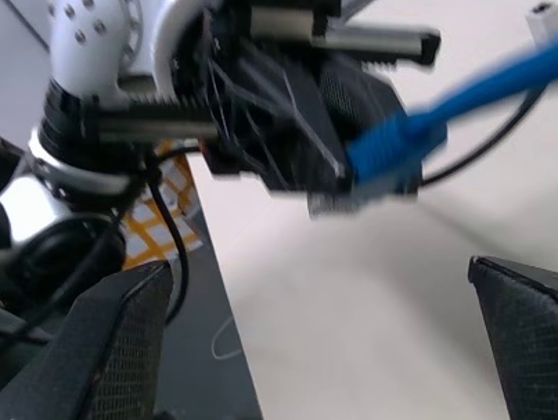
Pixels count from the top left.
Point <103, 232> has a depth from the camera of 0.325 m.
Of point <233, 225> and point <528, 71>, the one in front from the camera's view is point <528, 71>.
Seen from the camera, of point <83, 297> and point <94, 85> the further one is point <94, 85>.
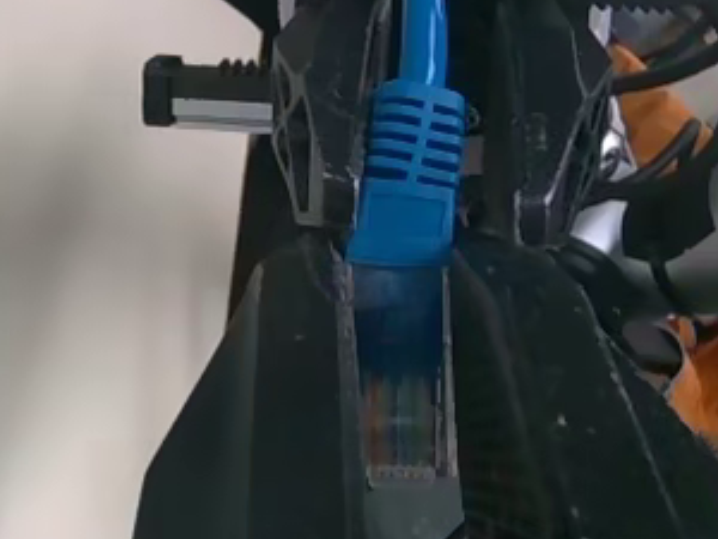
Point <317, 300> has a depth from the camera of 0.080 m.
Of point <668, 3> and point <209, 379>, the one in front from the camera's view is point <209, 379>.
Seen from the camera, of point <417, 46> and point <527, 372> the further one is point <417, 46>.
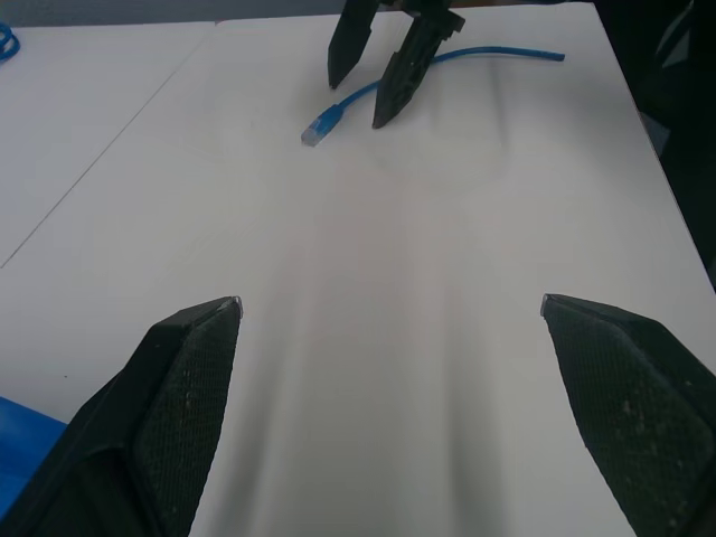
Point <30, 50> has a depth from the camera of 0.513 m.
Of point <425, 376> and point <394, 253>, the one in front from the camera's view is point <425, 376>.
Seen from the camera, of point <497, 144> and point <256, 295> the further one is point <497, 144>.
